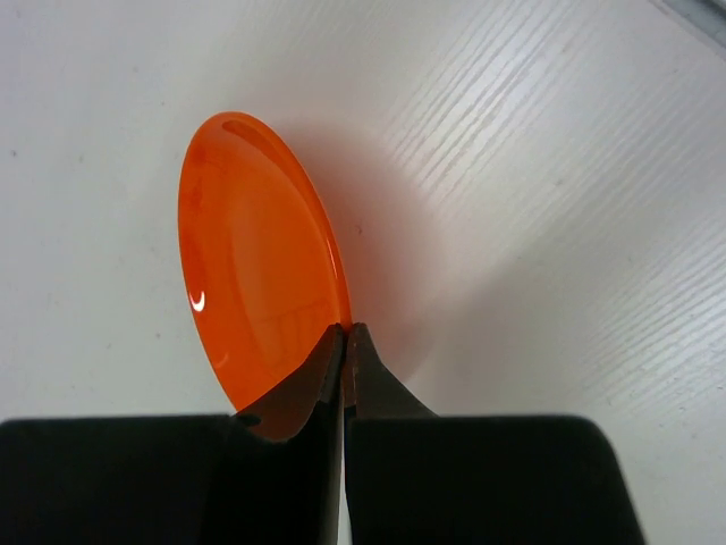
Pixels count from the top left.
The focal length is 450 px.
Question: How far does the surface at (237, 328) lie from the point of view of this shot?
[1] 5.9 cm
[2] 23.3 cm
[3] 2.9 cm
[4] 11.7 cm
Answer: 2

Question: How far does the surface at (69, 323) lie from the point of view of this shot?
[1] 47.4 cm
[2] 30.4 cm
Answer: 2

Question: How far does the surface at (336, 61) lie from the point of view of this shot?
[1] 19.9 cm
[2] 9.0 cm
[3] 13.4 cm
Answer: 1

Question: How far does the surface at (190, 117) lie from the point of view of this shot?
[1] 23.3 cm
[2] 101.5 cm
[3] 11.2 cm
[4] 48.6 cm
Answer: 1

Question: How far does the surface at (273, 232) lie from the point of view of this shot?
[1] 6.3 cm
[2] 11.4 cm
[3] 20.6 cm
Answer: 3

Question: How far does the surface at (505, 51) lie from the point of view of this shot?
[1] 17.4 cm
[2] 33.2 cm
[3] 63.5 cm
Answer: 1

